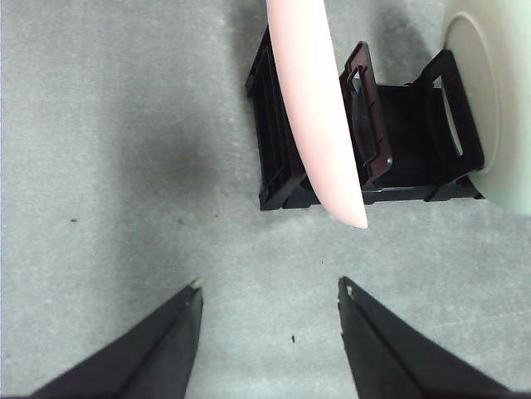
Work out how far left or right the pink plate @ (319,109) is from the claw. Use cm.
right 2.1
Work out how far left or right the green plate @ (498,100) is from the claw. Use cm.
right 14.8
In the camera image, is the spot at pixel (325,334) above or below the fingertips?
below
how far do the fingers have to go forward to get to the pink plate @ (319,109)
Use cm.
7.2
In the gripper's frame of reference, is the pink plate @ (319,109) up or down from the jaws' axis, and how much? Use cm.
up 4.9
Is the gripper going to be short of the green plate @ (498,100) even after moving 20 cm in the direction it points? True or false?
false
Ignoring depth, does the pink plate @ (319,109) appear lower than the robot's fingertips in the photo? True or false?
false
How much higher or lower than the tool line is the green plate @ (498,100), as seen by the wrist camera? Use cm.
up 4.5
